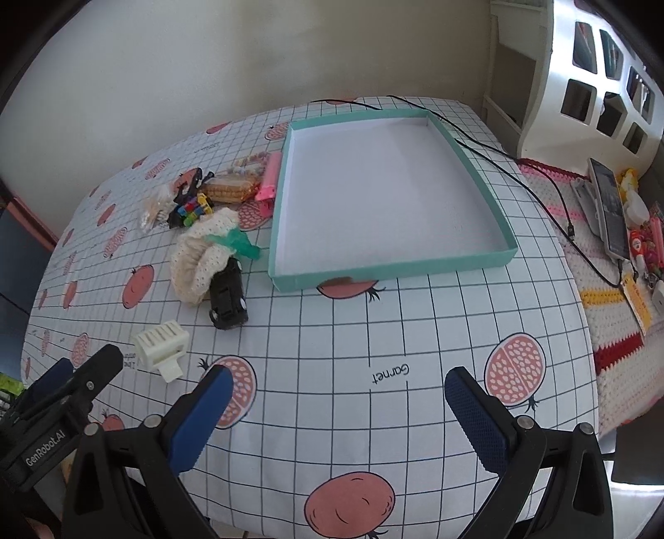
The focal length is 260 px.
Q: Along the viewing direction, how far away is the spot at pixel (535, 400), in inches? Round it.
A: 6 in
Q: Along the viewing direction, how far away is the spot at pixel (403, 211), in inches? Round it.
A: 10 in
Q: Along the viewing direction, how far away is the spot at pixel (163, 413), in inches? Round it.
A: 8 in
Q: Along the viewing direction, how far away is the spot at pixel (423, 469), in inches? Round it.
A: 6 in
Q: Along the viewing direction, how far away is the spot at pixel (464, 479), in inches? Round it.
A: 6 in
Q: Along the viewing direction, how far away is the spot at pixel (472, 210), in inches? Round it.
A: 10 in
